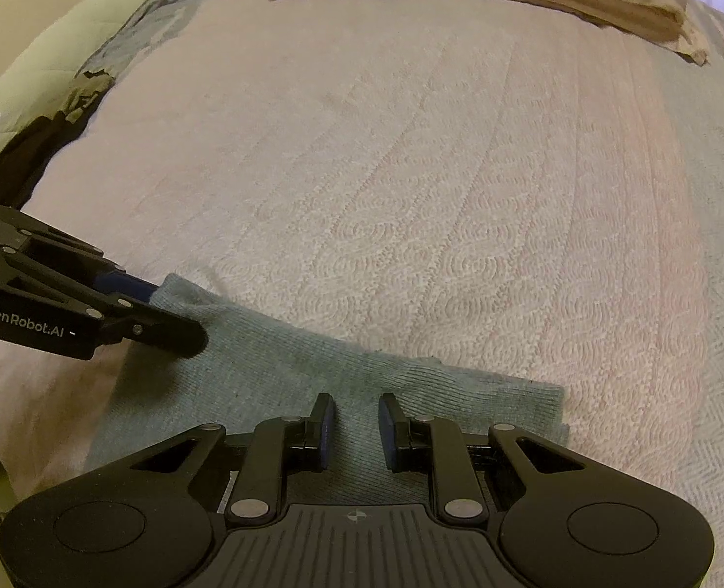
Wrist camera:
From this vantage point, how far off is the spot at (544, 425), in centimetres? Roughly 12.1 cm.
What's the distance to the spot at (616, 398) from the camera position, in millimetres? I'd estimate 140 mm.
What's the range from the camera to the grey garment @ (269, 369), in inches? Around 5.8 in.
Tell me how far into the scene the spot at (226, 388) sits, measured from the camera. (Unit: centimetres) Depth: 14.6 cm.
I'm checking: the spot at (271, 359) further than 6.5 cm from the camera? Yep
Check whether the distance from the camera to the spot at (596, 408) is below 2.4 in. Nope
